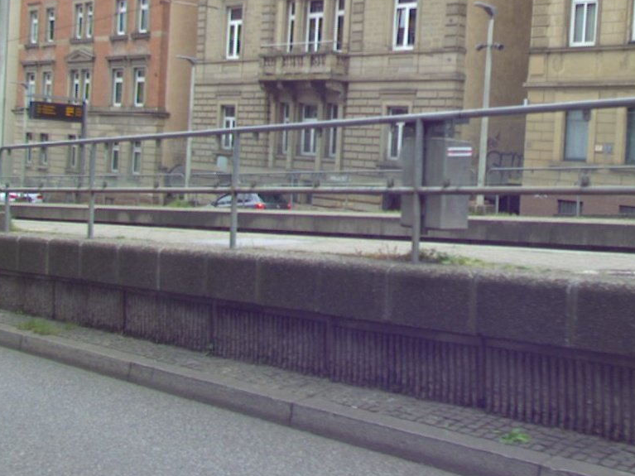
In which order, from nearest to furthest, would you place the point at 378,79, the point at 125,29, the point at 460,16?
1. the point at 460,16
2. the point at 378,79
3. the point at 125,29

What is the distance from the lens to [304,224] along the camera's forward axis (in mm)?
16923

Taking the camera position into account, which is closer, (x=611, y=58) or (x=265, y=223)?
(x=265, y=223)

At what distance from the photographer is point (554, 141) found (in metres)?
24.6

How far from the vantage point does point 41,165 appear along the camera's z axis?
47.5 m

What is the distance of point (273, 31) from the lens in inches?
1322

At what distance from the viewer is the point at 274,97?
33.4 meters

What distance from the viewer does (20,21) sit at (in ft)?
160

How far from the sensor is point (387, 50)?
29115 millimetres

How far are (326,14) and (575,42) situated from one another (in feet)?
34.7

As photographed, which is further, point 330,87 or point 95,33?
point 95,33

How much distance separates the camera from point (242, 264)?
19.0 ft

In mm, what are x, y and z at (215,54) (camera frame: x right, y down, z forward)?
(-4422, -7843, 36021)

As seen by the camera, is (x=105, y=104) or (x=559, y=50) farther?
(x=105, y=104)

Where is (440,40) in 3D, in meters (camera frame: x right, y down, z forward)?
(4.19, -6.56, 27.52)

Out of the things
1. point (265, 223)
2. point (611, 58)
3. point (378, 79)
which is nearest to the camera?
point (265, 223)

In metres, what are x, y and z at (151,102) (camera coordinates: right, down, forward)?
(-7.87, -6.30, 39.46)

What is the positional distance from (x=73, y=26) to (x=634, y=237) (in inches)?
1520

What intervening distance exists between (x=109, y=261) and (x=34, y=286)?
1.48 meters

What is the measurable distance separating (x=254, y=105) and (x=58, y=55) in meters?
16.8

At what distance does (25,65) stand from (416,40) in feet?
92.5

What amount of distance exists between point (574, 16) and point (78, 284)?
67.1 ft

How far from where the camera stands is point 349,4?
3057 centimetres
